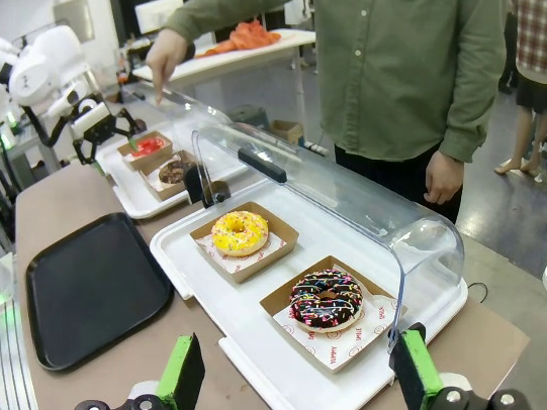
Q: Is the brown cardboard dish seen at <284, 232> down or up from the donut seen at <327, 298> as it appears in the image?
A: Up
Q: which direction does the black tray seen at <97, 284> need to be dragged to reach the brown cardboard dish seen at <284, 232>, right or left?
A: Right
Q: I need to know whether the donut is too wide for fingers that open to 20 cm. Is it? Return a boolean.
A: False
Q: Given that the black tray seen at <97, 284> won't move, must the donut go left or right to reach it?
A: Left
